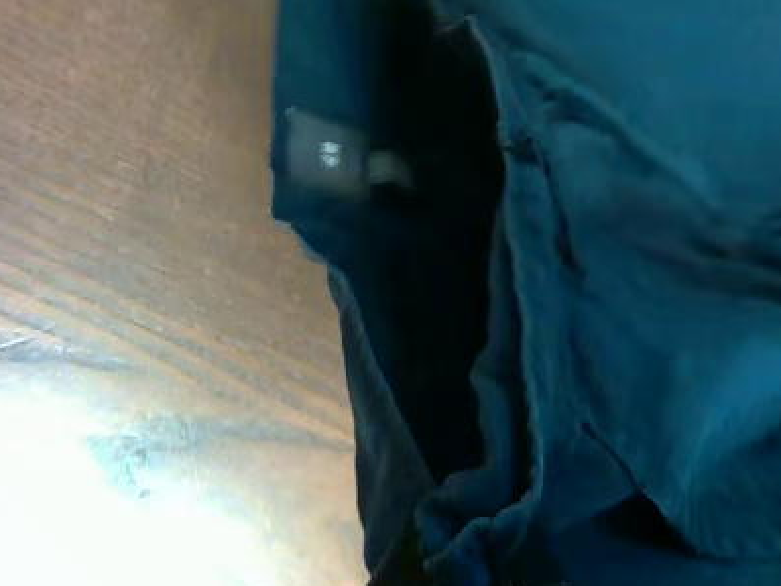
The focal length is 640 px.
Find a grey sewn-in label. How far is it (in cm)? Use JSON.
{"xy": [327, 156], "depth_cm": 27.6}
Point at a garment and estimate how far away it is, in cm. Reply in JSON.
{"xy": [768, 124], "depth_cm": 36.1}
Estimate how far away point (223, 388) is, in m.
0.261
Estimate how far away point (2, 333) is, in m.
0.231
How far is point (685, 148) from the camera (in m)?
0.338
